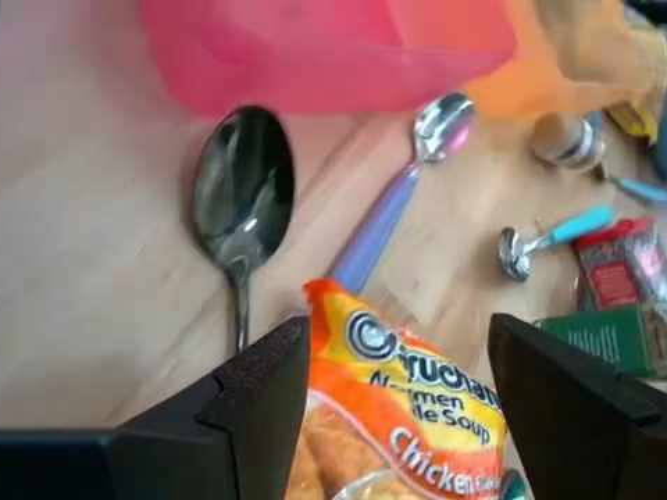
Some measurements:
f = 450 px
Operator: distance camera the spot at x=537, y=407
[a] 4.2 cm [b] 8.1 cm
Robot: [b]
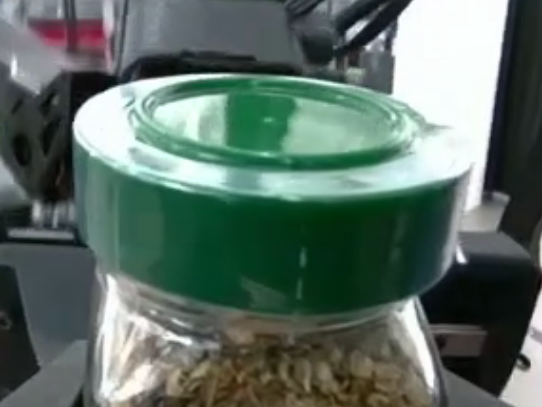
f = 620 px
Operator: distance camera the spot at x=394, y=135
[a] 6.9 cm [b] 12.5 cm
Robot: [a]
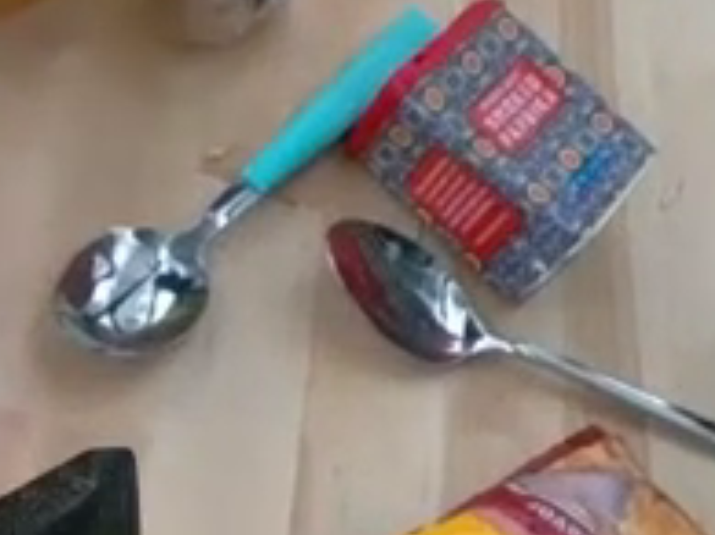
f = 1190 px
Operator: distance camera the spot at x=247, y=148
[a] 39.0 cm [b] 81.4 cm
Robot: [a]
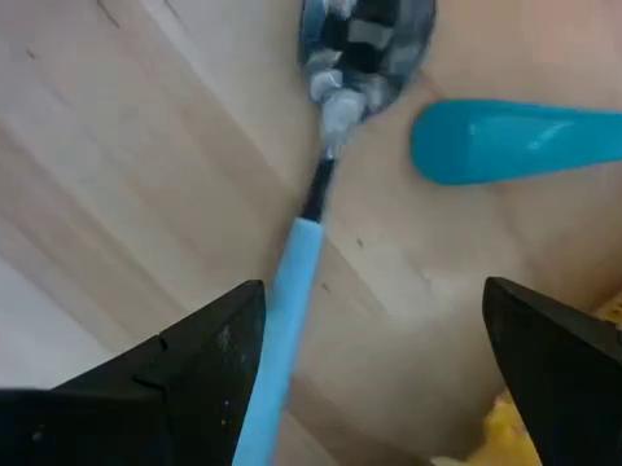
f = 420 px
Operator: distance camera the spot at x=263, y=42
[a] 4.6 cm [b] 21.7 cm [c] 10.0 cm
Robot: [c]
